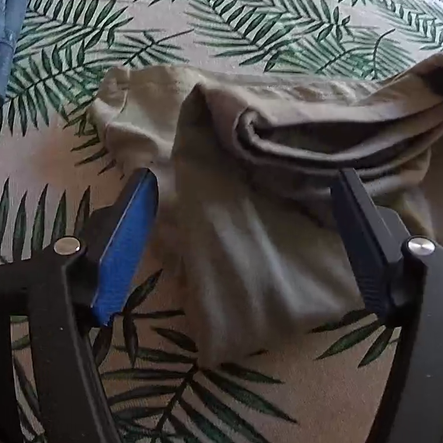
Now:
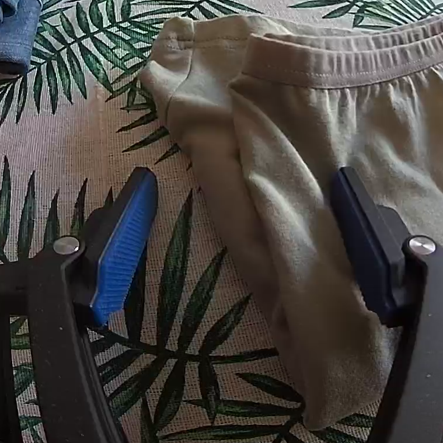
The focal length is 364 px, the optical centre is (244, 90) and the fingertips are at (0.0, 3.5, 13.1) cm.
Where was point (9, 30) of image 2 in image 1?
out of view
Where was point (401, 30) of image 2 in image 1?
[304, 75]
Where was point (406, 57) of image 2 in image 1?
[307, 98]
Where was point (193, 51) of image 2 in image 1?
[128, 91]
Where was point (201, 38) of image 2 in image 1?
[134, 82]
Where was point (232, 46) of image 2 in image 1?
[156, 89]
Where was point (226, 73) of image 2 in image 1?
[152, 109]
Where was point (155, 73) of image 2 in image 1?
[98, 107]
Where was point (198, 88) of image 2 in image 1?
[129, 118]
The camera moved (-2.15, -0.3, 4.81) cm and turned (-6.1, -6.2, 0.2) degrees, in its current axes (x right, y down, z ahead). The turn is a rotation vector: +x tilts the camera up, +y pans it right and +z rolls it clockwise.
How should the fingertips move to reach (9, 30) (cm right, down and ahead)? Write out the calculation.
Same point in image 1: out of view, so can't triangulate
Depth ≈ 14.2 cm
Right of the camera ≈ -10.9 cm
Down from the camera ≈ -2.8 cm
Offset = (right, down, depth) - fingertips = (-10.9, -2.8, 14.2) - (0.0, 3.5, 13.1) = (-10.9, -6.3, 1.1) cm
Between the fingers? no
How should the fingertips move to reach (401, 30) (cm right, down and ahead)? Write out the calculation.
Same point in image 1: (304, 75)
Lens distortion: too large to triangulate
Depth ≈ 14.7 cm
Right of the camera ≈ 6.9 cm
Down from the camera ≈ -2.6 cm
Offset = (right, down, depth) - fingertips = (6.9, -2.6, 14.7) - (0.0, 3.5, 13.1) = (6.9, -6.1, 1.6) cm
Between the fingers? no
